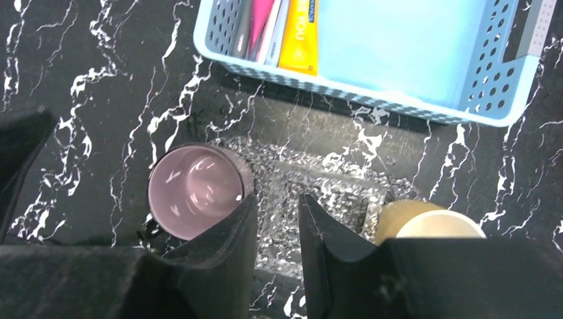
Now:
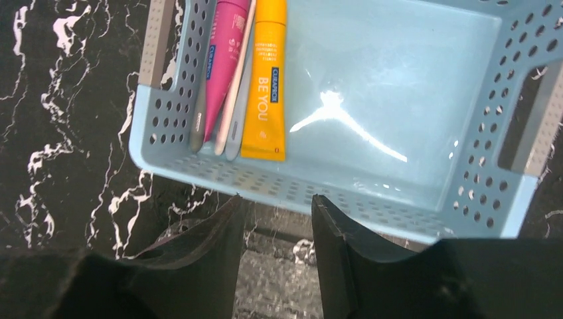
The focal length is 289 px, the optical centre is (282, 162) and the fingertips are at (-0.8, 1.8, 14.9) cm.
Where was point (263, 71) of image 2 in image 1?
out of view
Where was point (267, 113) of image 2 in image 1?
[304, 33]
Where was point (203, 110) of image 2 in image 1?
[245, 33]
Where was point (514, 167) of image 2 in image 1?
[518, 55]
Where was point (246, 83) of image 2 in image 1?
[287, 1]
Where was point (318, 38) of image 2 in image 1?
out of view
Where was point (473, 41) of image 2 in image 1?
out of view
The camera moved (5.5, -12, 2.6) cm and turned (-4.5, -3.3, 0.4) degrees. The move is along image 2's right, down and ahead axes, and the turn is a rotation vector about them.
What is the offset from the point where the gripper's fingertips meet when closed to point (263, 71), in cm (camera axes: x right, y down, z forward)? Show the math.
In image 1: out of view, so can't triangulate
Depth by eye ≈ 26.2 cm
Right of the camera = (x − centre x) × depth / focal length = (263 − 282) × 26.2 / 289 = -1.7 cm
Down from the camera = (y − centre y) × depth / focal length = (71 − 162) × 26.2 / 289 = -8.2 cm
Offset = (right, down, depth) − fingertips = (-1.7, -8.2, 26.2) − (-0.8, 1.8, 14.9) = (-0.9, -10.0, 11.3) cm
Would closing now pinch that exact spot? no
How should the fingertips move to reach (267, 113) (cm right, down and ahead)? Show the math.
In image 1: (304, 33)
Lens distortion: small
With the camera's turn undone = (304, 33) rotated by (4.5, 3.3, -0.4) degrees = (321, 4)
Disparity in y = 4 − 113 = -109 px
Pixels from centre = 4 − 162 = -158 px
Depth = (focal length × move down − pixels from centre × move ahead) / disparity = (289 × (-12) − (-158) × 2.6) / (-109) = (-3468 − (-410.8)) / (-109) = -3057.2 / (-109) = 28.0 cm
Right of the camera = (x − centre x) × depth / focal length = (267 − 282) × 28.0 / 289 = -1.5 cm
Down from the camera = (y − centre y) × depth / focal length = (113 − 162) × 28.0 / 289 = -4.7 cm
Offset = (right, down, depth) − fingertips = (-1.5, -4.7, 28.0) − (-0.8, 1.8, 14.9) = (-0.7, -6.5, 13.1) cm
Would closing now pinch that exact spot? no
